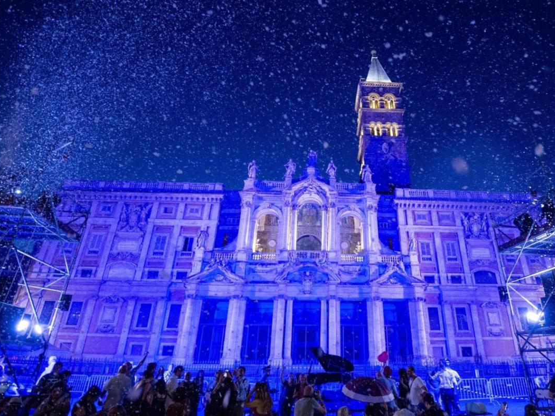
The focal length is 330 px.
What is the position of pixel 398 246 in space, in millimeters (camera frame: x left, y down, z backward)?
(-10384, 3277, -28134)

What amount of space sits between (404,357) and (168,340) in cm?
1711

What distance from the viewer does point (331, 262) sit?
1019 inches

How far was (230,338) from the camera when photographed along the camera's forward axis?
23.7m

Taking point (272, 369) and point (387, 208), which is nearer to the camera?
point (272, 369)

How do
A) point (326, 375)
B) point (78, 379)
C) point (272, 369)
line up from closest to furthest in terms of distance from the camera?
point (326, 375) < point (78, 379) < point (272, 369)

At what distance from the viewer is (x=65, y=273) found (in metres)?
17.3

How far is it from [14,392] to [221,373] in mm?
7738

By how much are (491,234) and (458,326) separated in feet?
27.9

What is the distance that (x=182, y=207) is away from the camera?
98.1 ft

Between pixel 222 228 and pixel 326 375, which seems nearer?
pixel 326 375

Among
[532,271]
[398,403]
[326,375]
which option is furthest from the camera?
[532,271]

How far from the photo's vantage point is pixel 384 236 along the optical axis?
1135 inches

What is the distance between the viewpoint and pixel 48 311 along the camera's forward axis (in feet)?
84.5

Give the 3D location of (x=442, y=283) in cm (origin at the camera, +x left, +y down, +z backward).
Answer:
(-1315, 598, -2601)

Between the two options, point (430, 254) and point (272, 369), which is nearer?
point (272, 369)

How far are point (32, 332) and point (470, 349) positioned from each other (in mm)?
28152

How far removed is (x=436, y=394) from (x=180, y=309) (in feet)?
62.7

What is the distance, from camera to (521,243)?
1430 centimetres

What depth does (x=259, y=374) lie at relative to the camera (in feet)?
70.0

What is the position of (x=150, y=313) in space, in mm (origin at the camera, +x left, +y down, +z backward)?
(9635, 8026, -25681)

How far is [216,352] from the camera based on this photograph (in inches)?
944

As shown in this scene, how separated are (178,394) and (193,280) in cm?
2027
